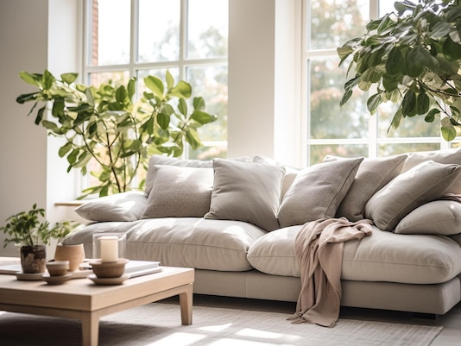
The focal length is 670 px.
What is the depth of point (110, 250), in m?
2.949
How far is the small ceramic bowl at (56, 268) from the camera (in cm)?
296.5
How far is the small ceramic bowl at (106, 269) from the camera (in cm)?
292.0
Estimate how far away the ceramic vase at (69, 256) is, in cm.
312.1
